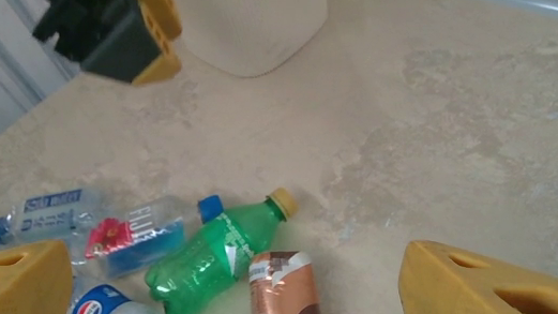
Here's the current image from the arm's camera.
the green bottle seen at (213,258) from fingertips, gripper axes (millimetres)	left by 20, down by 224 and forward by 213
